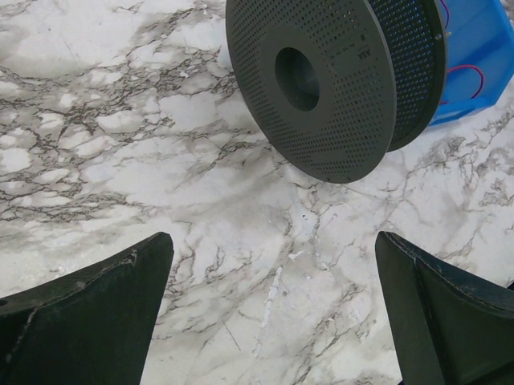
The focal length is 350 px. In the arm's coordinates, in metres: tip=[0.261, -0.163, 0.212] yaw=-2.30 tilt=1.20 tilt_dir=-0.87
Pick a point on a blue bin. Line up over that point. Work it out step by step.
Blue bin: at (483, 44)
Where the gripper would land: (206, 276)
Error right in the image ~ 0.316 m
Error up in the image ~ 0.295 m
Image right, in the arm's axes = (cos(yaw), sin(yaw)) = (cos(-2.30), sin(-2.30)) = (-0.666, -0.746)
Image up, in the arm's axes = (-sin(yaw), cos(yaw)) = (0.746, -0.666)
Move = error right * image right + error up * image up = 0.316 * (-0.666, -0.746) + 0.295 * (0.746, -0.666) = (0.010, -0.432) m
New position = tip + move = (0.261, -0.163) + (0.010, -0.432) = (0.271, -0.595) m
Distance to move = sqrt(0.010**2 + (-0.432)**2) = 0.432 m
Lined up before the move (within 0.02 m)? 0.432 >= 0.02, so no
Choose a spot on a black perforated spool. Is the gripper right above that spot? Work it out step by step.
Black perforated spool: at (340, 68)
Where the gripper would land: (206, 276)
Error right in the image ~ 0.061 m
Error up in the image ~ 0.133 m
Image right, in the arm's axes = (cos(yaw), sin(yaw)) = (cos(-2.30), sin(-2.30)) = (-0.666, -0.746)
Image up, in the arm's axes = (-sin(yaw), cos(yaw)) = (0.746, -0.666)
Move = error right * image right + error up * image up = 0.061 * (-0.666, -0.746) + 0.133 * (0.746, -0.666) = (0.059, -0.134) m
New position = tip + move = (0.261, -0.163) + (0.059, -0.134) = (0.320, -0.297) m
Distance to move = sqrt(0.059**2 + (-0.134)**2) = 0.146 m
Lined up (within 0.02 m)? 0.146 >= 0.02, so no
